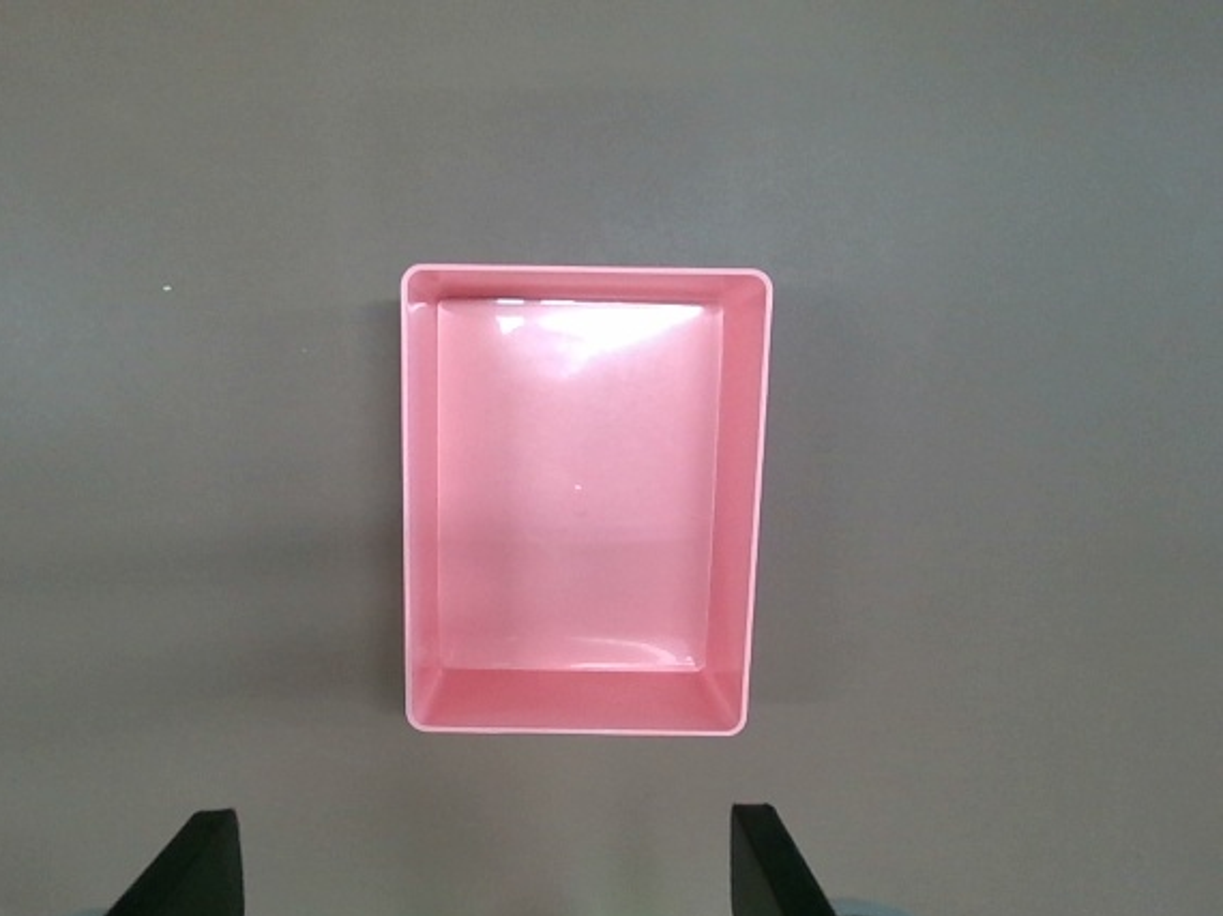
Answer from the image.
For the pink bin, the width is 246 mm.
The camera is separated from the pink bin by 567 mm.
